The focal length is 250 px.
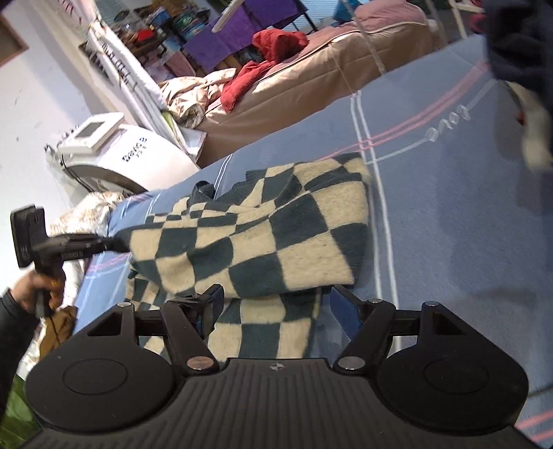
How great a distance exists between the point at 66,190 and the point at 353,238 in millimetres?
1413

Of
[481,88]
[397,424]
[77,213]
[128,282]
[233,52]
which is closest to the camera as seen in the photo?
[397,424]

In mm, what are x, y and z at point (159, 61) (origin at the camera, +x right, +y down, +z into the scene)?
(-1054, -1426, 1760)

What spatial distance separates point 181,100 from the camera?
1.137m

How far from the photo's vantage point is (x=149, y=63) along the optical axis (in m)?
1.657

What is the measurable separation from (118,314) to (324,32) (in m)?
1.507

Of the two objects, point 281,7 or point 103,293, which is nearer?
point 103,293

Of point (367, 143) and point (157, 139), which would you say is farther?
point (157, 139)

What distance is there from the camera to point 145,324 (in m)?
0.079

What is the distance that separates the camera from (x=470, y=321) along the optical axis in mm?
135

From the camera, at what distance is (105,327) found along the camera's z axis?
0.218 feet

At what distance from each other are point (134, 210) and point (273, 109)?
724mm

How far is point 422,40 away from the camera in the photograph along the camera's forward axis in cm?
75.4

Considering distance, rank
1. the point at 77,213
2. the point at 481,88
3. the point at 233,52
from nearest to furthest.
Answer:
the point at 481,88 → the point at 77,213 → the point at 233,52

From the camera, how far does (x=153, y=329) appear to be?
8.0 centimetres

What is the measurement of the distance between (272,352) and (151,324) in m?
0.155

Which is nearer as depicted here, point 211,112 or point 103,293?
point 103,293

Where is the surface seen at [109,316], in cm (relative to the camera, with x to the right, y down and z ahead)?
(-5.9, 3.2, 7.1)

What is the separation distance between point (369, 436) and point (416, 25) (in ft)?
3.992

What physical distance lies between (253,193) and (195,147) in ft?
3.333

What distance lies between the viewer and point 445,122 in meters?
0.240

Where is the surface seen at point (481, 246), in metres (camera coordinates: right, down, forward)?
(0.160, 0.018, 0.158)

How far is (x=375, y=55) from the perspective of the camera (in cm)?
74.3
